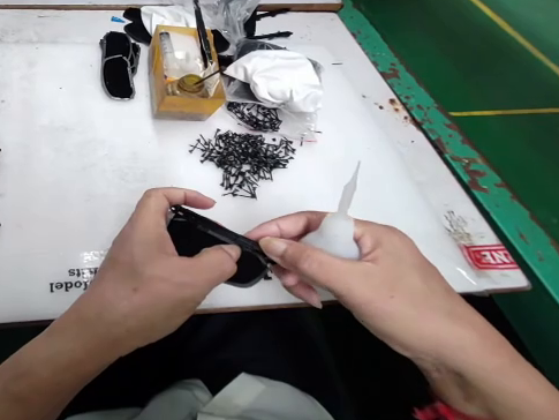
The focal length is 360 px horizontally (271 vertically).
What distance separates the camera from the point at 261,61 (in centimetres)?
35.7

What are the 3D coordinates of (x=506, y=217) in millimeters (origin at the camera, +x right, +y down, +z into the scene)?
(201, -1, 484)

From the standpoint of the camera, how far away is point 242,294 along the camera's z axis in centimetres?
31.5

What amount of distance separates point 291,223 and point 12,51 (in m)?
0.366

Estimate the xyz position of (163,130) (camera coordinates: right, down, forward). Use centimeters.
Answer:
(-10.3, -9.9, 33.7)

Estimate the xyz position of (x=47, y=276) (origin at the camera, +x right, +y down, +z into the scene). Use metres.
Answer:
(-0.165, 0.073, 0.248)

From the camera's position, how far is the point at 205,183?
333 millimetres

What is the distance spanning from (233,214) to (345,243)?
0.114 m

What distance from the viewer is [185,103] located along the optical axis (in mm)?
309

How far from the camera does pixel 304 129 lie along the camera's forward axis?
0.402 metres

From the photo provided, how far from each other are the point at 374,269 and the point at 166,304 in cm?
11.6

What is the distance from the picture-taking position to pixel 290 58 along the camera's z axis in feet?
1.192

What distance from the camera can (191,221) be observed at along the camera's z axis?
240 millimetres

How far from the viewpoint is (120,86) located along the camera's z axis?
325 mm

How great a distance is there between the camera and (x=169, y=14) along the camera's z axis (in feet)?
1.198
